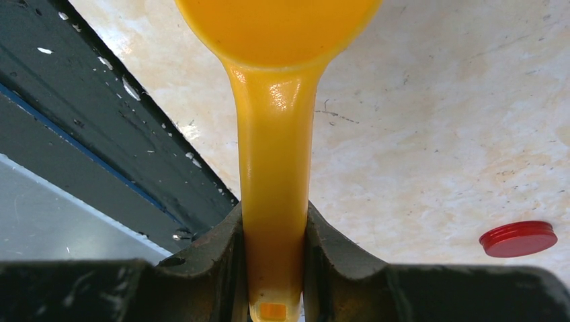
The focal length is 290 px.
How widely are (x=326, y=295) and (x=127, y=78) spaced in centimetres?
14.8

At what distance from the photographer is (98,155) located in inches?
7.83

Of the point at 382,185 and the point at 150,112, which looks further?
the point at 382,185

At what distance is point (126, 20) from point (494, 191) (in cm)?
27.8

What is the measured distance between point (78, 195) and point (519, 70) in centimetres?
30.7

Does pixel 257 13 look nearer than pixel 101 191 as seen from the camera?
Yes

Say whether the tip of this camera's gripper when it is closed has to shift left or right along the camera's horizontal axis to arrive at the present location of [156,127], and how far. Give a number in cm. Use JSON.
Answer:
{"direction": "left", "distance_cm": 7.5}

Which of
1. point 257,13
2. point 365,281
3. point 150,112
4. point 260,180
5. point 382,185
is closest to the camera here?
point 365,281

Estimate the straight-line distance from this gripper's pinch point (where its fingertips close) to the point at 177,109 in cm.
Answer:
8.1

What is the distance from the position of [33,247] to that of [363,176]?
1.170ft

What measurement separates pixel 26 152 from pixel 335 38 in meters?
0.22

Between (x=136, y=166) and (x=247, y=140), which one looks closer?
(x=247, y=140)

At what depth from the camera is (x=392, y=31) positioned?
0.13m

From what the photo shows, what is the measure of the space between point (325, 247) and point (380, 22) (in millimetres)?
102

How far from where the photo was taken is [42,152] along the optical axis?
189 mm

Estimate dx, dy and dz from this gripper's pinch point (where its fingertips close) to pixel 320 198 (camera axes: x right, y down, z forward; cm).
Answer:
(3.4, 0.9, 9.7)

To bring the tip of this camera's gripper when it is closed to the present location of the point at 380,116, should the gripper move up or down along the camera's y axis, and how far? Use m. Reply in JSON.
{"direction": "up", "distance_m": 0.048}

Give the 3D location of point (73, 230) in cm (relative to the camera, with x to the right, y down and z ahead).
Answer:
(-21.0, 6.7, 28.6)

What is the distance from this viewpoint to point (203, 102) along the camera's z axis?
0.17 m

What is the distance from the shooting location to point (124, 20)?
0.13 meters

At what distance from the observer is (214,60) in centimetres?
14.3

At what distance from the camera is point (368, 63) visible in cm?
14.4

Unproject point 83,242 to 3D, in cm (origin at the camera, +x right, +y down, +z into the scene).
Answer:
(-21.7, 8.6, 30.9)

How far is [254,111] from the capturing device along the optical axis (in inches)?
3.09

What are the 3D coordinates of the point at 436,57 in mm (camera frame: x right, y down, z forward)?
(74, -52, 141)

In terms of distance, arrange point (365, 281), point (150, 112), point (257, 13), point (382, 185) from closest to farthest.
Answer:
point (365, 281) → point (257, 13) → point (150, 112) → point (382, 185)

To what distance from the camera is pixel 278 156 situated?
0.280 feet
